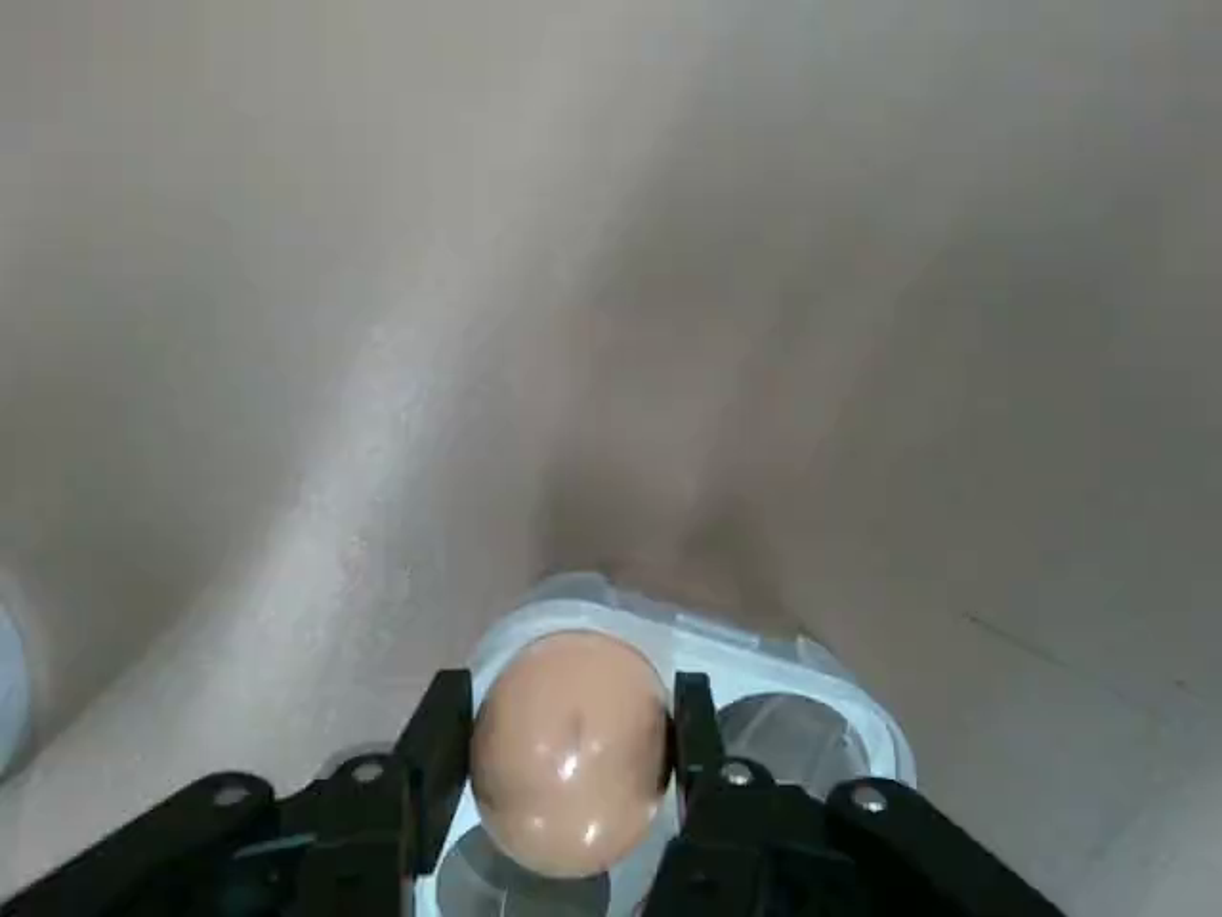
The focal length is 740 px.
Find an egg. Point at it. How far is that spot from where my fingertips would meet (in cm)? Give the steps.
Where the fingertips would meet: pixel (575, 709), depth ≈ 15.6 cm
Egg: pixel (569, 721), depth ≈ 13.9 cm
Ahead = object depth − fingertip depth = 13.9 − 15.6 = -1.7 cm
Right of the fingertips ≈ 0.0 cm
Down from the fingertips ≈ -0.3 cm
Straight-line distance = √(ahead² + right² + down²) = √((-1.7)² + 0.0² + (-0.3)²) = 1.7 cm
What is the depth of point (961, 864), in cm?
8.8
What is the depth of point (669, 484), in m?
0.19
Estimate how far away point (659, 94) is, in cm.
18.0
